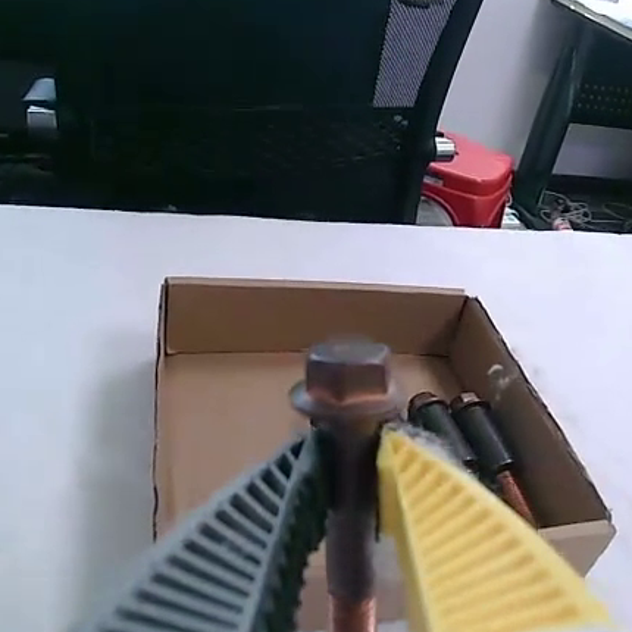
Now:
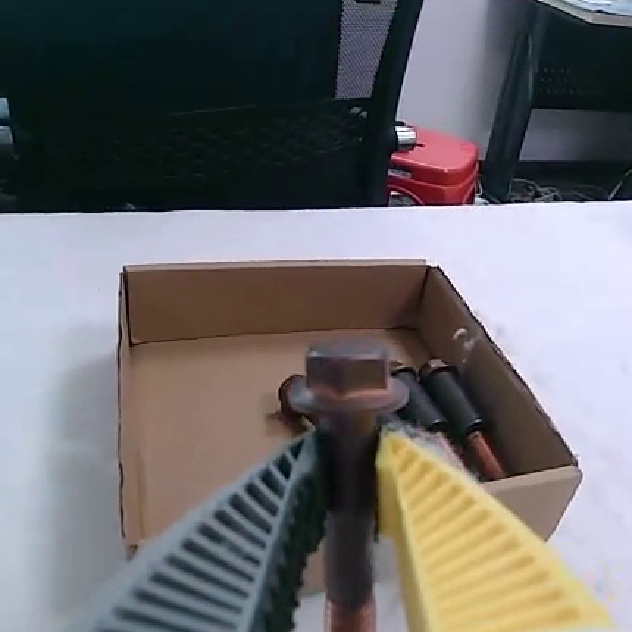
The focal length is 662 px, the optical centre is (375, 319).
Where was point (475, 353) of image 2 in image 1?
[510, 391]
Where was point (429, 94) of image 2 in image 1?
[468, 102]
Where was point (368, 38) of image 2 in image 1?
[416, 49]
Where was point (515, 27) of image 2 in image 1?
[561, 41]
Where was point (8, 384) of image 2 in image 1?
[45, 385]
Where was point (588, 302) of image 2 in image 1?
[624, 341]
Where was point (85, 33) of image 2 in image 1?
[138, 25]
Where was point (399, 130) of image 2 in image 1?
[438, 141]
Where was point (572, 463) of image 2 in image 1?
[605, 517]
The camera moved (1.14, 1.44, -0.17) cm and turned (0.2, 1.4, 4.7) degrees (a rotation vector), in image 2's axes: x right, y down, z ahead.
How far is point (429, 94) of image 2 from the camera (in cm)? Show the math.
Match in image 1: (468, 102)
Lens distortion: small
With the camera's turn undone = (468, 102) rotated by (-0.2, -1.4, -4.7) degrees = (434, 99)
Disparity in x = 434 - 429 = 5 px, too small to triangulate
Depth by eye ≈ 177.3 cm
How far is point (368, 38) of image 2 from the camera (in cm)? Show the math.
Match in image 1: (416, 49)
Lens distortion: small
With the camera's turn undone = (416, 49) rotated by (-0.2, -1.4, -4.7) degrees = (378, 50)
Disparity in y = 50 - 38 = 12 px
Pixels from centre = 50 - 319 = -269 px
Depth = (focal length · move down - pixels from centre · move ahead) / disparity = (662 · 1.44 - (-269) · (-0.17)) / 12 = (953.28 - 45.73) / 12 = 907.55 / 12 = 75.6 cm
